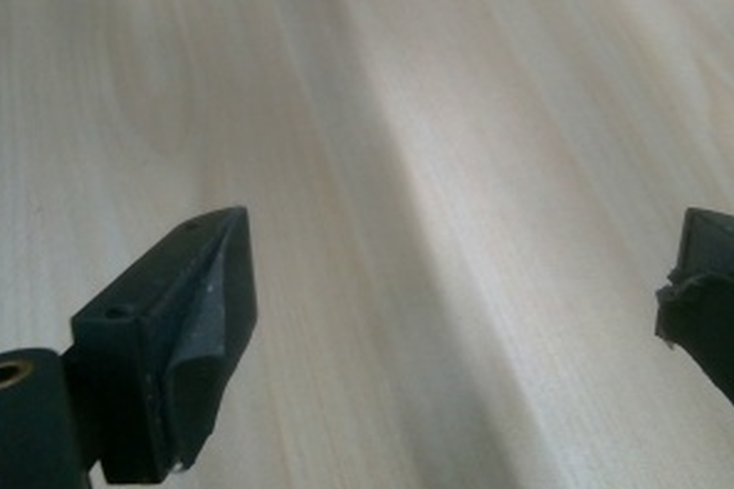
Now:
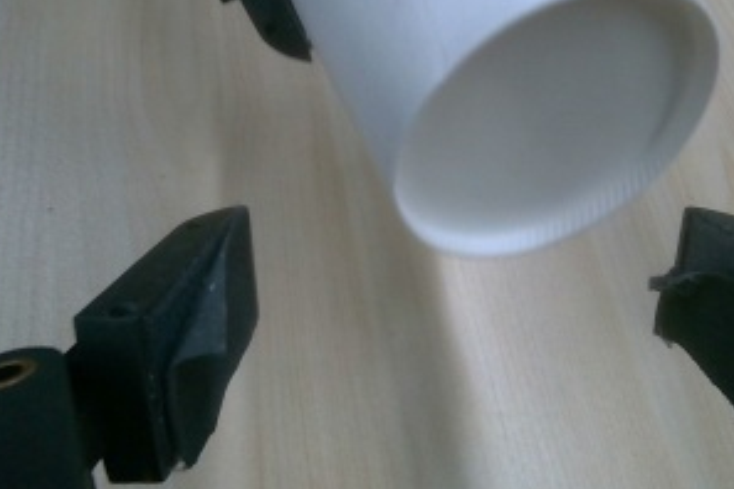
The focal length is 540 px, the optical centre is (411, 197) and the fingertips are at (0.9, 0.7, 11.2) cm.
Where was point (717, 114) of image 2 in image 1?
[685, 25]
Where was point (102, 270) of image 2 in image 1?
[98, 269]
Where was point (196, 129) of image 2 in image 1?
[174, 122]
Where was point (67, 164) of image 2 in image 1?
[50, 164]
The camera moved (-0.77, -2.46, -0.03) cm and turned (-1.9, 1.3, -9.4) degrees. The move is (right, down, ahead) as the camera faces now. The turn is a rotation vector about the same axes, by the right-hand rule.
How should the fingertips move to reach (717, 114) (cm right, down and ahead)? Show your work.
Same point in image 1: (685, 25)
Lens distortion: small
Without the rotation = (685, 25) rotated by (1.9, -1.3, 9.4) degrees = (698, 54)
Parallax in y = 54 - 114 = -60 px
Pixels from centre = 54 - 197 = -143 px
Depth = (focal length · move down - pixels from centre · move ahead) / parallax = (540 · (-2.46) - (-143) · (-0.03)) / (-60) = (-1328.4 - 4.29) / (-60) = -1332.69 / (-60) = 22.2 cm
Right of the camera = (x - centre x) · depth / focal length = (717 - 411) · 22.2 / 540 = 12.6 cm
Down from the camera = (y - centre y) · depth / focal length = (114 - 197) · 22.2 / 540 = -3.4 cm
Offset = (right, down, depth) - fingertips = (12.6, -3.4, 22.2) - (0.9, 0.7, 11.2) = (11.7, -4.1, 11.0) cm
Is that point where the fingertips would close? no
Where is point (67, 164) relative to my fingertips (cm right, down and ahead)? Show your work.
Same point in image 1: (50, 164)
Lens distortion: small
Without the rotation = (50, 164) rotated by (1.9, -1.3, 9.4) degrees = (42, 85)
Parallax in y = 85 - 164 = -79 px
Pixels from centre = 85 - 197 = -112 px
Depth = (focal length · move down - pixels from centre · move ahead) / parallax = (540 · (-2.46) - (-112) · (-0.03)) / (-79) = (-1328.4 - 3.36) / (-79) = -1331.76 / (-79) = 16.9 cm
Right of the camera = (x - centre x) · depth / focal length = (67 - 411) · 16.9 / 540 = -10.8 cm
Down from the camera = (y - centre y) · depth / focal length = (164 - 197) · 16.9 / 540 = -1.0 cm
Offset = (right, down, depth) - fingertips = (-10.8, -1.0, 16.9) - (0.9, 0.7, 11.2) = (-11.7, -1.7, 5.7) cm
Is that point where the fingertips would close? no
